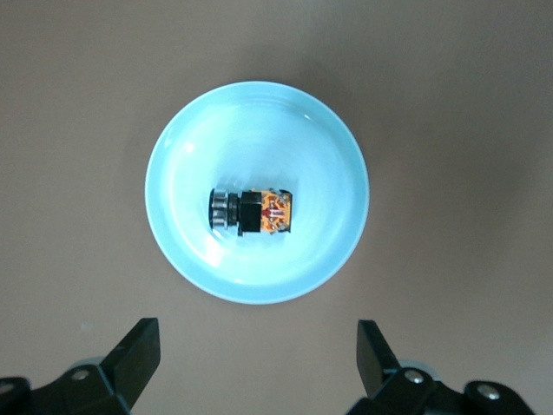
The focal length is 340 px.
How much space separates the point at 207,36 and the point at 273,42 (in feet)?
0.180

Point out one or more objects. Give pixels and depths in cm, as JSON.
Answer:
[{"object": "round pale-blue plate", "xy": [175, 147], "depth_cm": 28.1}, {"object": "tiny black-bodied orange switch", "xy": [251, 214], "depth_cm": 26.6}]

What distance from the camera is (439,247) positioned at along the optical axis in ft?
1.013

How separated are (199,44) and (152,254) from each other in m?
0.187

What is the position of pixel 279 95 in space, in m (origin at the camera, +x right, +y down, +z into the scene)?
(0.002, -0.091, 0.275)

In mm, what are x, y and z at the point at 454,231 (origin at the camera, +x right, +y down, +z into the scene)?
(164, 22, 307)

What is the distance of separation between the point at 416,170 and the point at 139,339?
25.9cm

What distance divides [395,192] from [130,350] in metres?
0.249

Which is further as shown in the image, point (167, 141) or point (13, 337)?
point (13, 337)

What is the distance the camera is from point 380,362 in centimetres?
11.5

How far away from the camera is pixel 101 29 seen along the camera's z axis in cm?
27.7

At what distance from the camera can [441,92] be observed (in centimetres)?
28.9

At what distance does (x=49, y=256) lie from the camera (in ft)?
0.997

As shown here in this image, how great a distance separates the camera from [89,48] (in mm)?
279

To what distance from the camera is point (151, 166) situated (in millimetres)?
277

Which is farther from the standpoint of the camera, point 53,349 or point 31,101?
point 53,349

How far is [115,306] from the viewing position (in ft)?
1.023
